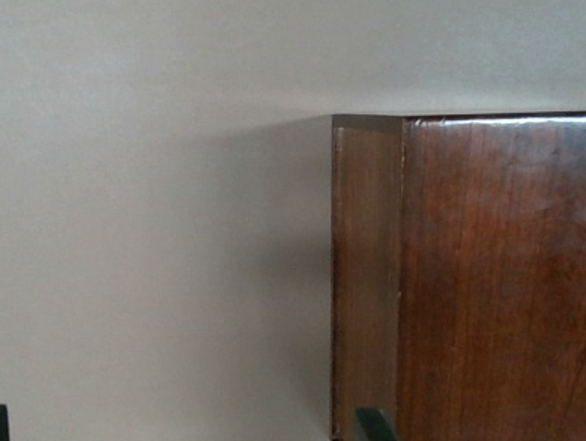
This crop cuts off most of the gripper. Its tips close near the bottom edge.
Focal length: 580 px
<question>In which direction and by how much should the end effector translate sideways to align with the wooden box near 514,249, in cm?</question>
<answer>It's 20.3 cm to the right.</answer>
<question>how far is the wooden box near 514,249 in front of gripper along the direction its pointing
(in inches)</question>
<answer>It's 8.4 in.</answer>
